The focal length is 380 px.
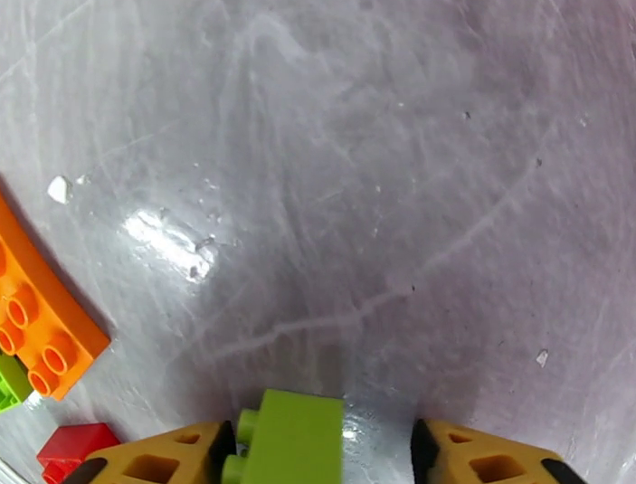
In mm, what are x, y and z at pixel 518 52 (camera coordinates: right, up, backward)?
(41, 39, -62)

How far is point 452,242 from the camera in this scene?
0.245ft

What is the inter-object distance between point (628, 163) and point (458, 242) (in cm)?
5.1

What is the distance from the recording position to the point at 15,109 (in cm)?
7.1

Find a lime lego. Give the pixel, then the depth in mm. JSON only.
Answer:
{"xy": [292, 460], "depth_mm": 63}

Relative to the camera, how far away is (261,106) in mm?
69

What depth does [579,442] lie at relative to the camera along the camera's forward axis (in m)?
0.09

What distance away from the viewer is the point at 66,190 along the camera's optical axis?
7.6 centimetres

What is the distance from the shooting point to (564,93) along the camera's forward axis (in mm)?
63

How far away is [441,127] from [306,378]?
0.06 meters

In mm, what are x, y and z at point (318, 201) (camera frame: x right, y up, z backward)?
(0, 8, -74)

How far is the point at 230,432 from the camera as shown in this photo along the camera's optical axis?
8.5 cm

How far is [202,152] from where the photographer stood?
0.07m

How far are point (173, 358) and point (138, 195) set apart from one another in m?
0.04

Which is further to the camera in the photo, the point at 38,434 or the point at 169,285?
the point at 38,434

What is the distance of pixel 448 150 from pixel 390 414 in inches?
2.56

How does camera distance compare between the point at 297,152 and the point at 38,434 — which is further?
the point at 38,434
